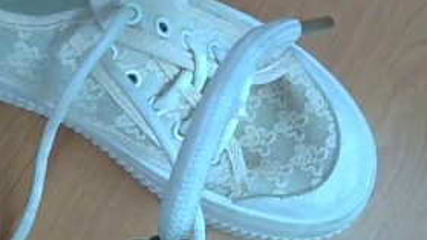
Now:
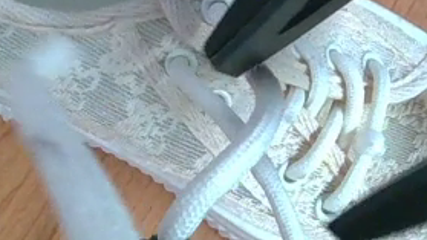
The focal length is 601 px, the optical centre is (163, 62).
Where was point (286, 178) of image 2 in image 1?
[179, 133]
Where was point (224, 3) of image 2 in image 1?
[135, 11]
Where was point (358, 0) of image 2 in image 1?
[238, 14]
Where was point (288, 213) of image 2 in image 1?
[170, 144]
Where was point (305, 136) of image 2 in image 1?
[192, 104]
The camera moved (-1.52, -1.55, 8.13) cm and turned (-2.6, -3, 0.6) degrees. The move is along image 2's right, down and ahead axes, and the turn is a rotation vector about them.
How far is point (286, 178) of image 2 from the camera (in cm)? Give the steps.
Match in image 1: (179, 133)
Lens distortion: small
Corrected for the turn = (179, 133) rotated by (2.6, 3, -0.6) degrees = (211, 105)
Shift in x = 211 - 286 = -75 px
Pixels from centre = 211 - 163 = 48 px
Depth = (focal length × move right - pixels from centre × move ahead) / shift = (601 × (-1.52) - 48 × 8.13) / (-75) = (-913.52 - 390.24) / (-75) = -1303.76 / (-75) = 17.4 cm
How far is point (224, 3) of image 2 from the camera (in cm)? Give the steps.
Match in image 1: (135, 11)
Lens distortion: small
Corrected for the turn = (135, 11) rotated by (2.6, 3, -0.6) degrees = (166, -16)
Shift in x = 166 - 224 = -58 px
Pixels from centre = 166 - 163 = 3 px
Depth = (focal length × move right - pixels from centre × move ahead) / shift = (601 × (-1.52) - 3 × 8.13) / (-58) = (-913.52 - 24.39) / (-58) = -937.91 / (-58) = 16.2 cm
